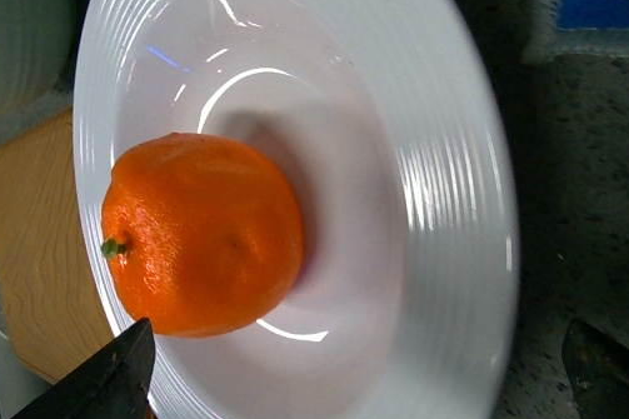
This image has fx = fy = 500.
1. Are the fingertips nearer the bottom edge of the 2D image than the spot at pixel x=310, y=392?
No.
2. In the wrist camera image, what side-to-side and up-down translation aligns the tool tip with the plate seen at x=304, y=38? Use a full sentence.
To face the plate head-on, the hand should translate 9 millimeters left and 42 millimeters up.
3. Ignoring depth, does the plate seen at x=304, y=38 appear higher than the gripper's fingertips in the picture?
Yes.
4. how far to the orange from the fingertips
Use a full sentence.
The distance from the fingertips to the orange is 64 millimeters.
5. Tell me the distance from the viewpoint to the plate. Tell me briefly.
The camera depth at the plate is 149 millimeters.
